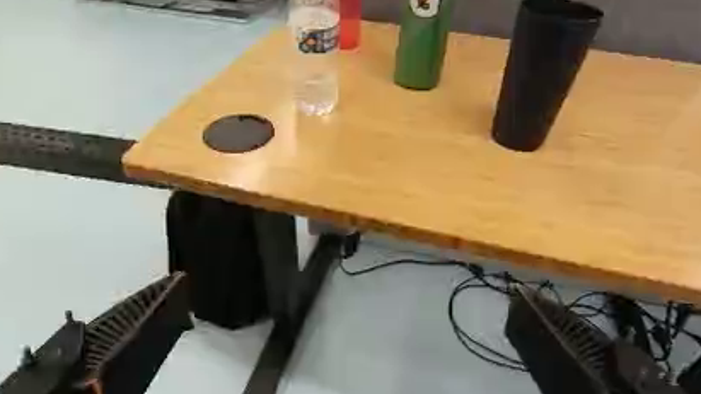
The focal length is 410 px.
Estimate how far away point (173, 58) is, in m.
2.351
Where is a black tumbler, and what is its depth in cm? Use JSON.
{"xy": [556, 28], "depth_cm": 41.6}
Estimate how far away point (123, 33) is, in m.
2.636
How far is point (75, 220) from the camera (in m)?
1.395
